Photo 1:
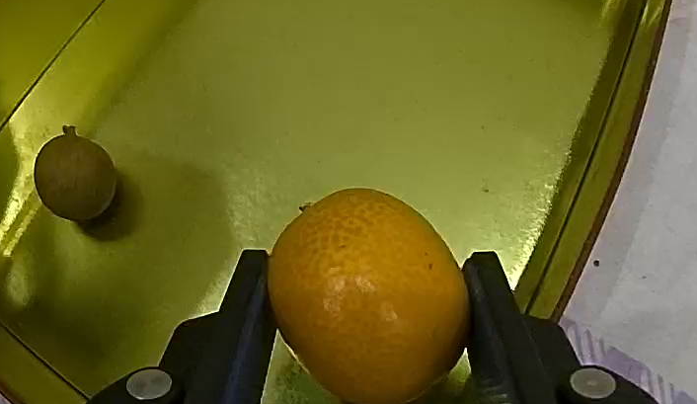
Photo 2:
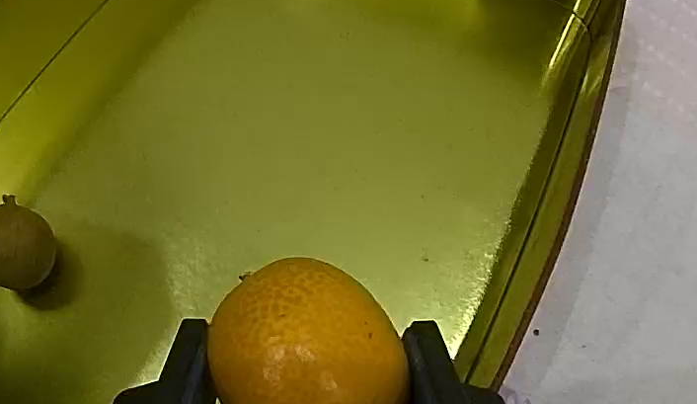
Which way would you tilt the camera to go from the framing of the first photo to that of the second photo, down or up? up
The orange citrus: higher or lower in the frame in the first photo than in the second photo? higher
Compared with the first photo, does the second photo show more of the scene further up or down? up
